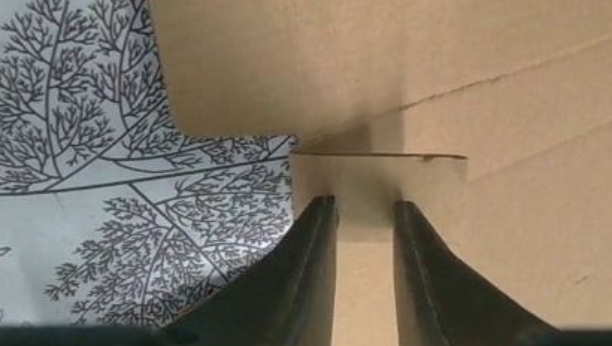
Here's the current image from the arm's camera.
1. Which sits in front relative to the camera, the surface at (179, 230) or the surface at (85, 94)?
The surface at (85, 94)
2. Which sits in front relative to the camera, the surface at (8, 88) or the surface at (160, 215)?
The surface at (8, 88)
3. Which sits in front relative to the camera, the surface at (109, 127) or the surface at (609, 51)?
The surface at (109, 127)
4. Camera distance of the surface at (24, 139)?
120 millimeters
